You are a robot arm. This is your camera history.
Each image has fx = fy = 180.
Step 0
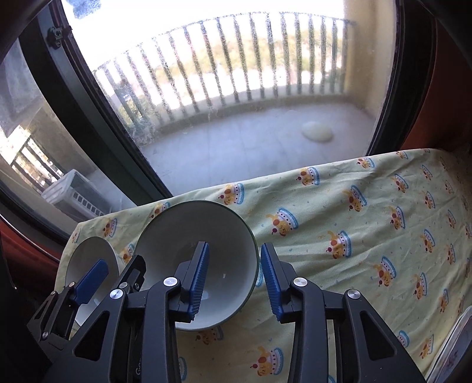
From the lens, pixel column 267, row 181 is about 26.3 centimetres away.
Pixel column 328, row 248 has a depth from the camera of 19.7 centimetres.
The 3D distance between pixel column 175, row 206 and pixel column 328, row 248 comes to 18.6 centimetres.
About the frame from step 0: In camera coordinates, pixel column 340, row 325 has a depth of 5.6 centimetres.
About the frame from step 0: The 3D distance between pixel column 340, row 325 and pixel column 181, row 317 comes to 7.0 centimetres.
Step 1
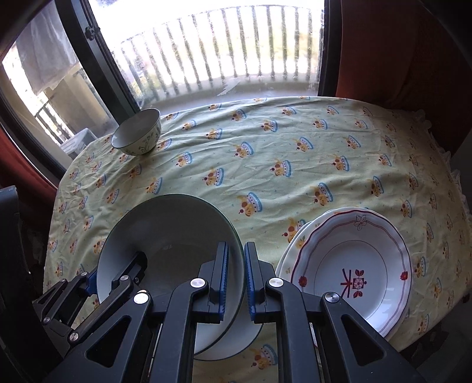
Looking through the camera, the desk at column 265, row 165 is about 30.8 centimetres away.
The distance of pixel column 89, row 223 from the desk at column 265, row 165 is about 38.9 centimetres.
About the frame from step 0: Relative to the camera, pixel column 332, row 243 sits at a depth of 19.9 centimetres.
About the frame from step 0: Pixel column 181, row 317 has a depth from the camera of 6.4 centimetres.
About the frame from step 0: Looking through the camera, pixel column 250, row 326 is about 16.8 centimetres away.
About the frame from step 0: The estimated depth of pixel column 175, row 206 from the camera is 18.7 centimetres.
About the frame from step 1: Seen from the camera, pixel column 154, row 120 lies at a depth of 35.1 centimetres.
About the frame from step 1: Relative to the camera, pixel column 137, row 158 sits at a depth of 37.4 centimetres.
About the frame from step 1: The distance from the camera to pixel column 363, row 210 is 19.2 centimetres.
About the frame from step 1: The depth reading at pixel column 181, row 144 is 36.4 centimetres.
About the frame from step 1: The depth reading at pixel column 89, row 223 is 30.5 centimetres.
